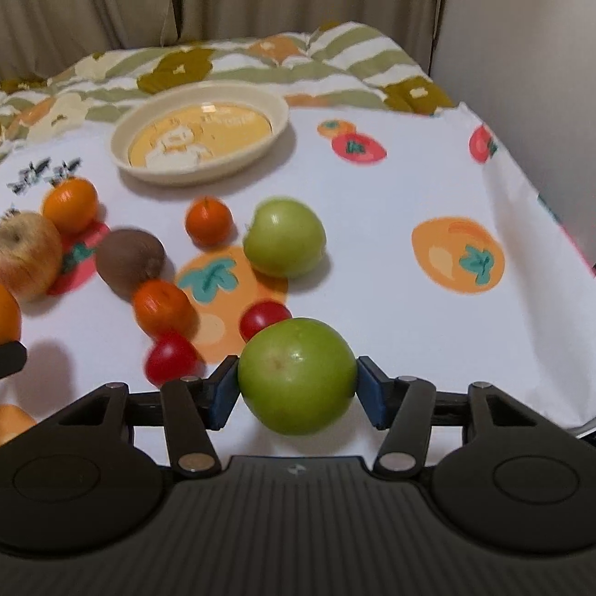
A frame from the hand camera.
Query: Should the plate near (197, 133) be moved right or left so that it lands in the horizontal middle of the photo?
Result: right
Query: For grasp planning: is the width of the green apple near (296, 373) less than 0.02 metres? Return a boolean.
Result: false
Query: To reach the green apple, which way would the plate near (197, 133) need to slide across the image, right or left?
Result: right
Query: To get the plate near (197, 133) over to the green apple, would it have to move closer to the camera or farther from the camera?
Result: closer
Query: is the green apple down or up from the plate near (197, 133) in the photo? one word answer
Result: down
